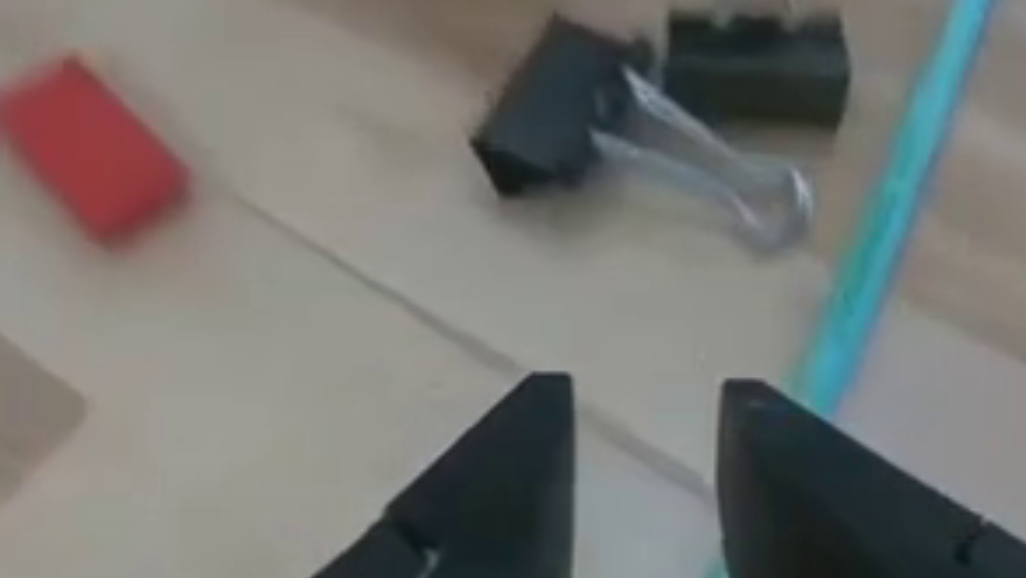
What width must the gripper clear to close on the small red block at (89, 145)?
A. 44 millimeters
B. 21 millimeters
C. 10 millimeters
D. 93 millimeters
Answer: B
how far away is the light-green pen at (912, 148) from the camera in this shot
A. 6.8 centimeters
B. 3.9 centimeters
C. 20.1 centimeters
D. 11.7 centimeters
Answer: C
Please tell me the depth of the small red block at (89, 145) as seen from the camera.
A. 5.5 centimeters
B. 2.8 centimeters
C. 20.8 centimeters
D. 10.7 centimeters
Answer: C
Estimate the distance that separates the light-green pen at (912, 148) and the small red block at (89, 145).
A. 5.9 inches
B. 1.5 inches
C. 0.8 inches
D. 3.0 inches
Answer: A
